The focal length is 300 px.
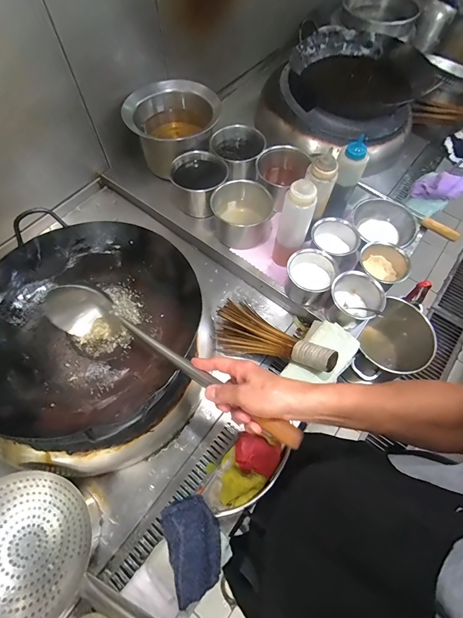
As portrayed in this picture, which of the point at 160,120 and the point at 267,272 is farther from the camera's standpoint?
the point at 160,120

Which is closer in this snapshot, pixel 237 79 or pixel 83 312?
pixel 83 312

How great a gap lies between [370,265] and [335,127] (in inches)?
18.85

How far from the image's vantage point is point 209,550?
507 millimetres

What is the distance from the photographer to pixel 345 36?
1.033 metres

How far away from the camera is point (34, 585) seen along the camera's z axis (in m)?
0.521

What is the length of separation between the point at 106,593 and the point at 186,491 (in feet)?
0.648

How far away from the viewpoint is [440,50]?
1.235 meters

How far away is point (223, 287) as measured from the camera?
847 mm

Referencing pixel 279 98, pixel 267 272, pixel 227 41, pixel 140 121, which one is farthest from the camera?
pixel 227 41

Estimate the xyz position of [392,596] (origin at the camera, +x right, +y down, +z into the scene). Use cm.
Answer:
(11.3, 20.2, 21.3)

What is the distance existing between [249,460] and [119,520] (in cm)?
29.5

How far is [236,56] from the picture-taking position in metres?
1.173

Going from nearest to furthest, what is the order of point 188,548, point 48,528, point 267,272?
point 188,548 → point 48,528 → point 267,272

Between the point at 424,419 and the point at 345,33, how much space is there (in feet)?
4.201

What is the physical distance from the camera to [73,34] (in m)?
0.835

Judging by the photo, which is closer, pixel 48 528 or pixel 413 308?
pixel 48 528

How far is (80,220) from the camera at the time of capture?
938 millimetres

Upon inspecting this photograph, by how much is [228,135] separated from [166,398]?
2.462 ft

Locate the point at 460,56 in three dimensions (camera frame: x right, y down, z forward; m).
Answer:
(0.920, -1.012, 1.221)

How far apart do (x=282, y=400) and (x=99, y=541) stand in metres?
0.512

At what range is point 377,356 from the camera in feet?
3.817

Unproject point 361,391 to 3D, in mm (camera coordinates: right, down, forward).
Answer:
(167, 105, 389)
